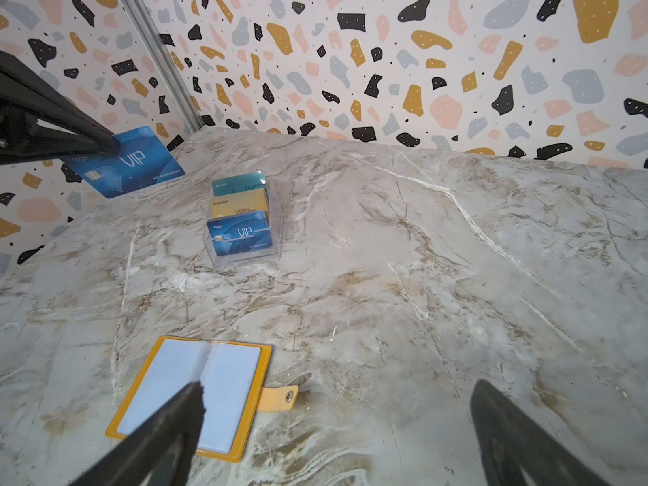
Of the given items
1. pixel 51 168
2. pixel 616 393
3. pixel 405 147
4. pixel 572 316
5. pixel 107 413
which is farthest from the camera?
pixel 51 168

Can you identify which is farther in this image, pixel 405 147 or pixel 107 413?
pixel 405 147

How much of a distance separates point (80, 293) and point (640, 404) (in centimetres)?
70.5

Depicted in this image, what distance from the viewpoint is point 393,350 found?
0.975 feet

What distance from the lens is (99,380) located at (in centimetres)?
35.0

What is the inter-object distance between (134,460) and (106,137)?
0.853 ft

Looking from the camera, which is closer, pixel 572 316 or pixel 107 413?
pixel 572 316

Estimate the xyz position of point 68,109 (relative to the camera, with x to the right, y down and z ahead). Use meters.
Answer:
(-0.200, -0.099, 0.225)

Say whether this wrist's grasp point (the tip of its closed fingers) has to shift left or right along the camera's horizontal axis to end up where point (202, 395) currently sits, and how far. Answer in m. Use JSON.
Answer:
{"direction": "left", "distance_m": 0.046}

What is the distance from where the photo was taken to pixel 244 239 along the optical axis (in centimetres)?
42.5

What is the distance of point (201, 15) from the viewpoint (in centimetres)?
59.8

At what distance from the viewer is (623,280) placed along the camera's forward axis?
0.956 feet

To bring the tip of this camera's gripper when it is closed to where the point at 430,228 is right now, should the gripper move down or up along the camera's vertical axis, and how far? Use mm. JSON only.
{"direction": "up", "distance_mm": 70}

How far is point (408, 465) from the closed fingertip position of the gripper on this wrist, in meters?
0.203

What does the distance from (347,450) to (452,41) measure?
53.8 cm

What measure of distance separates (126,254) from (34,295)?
14.5 centimetres

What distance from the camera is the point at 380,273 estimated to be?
0.365 m

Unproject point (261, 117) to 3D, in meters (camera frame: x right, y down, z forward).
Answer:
(-0.158, -0.304, 0.711)

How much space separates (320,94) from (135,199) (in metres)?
0.454

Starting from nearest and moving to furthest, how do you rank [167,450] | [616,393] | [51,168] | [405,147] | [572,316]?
[167,450]
[616,393]
[572,316]
[405,147]
[51,168]

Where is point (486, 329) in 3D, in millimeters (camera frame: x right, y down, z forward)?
(179, 88, 291)

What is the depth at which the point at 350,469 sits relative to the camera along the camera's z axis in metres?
0.241

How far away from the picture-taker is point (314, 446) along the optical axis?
25.8 cm

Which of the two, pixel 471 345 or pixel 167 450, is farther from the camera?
pixel 471 345

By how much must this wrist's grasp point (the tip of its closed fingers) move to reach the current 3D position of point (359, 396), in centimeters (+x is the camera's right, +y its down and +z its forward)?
(3.2, 9.6, 18.1)

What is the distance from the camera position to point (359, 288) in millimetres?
357

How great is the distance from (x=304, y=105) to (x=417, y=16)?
0.939 ft
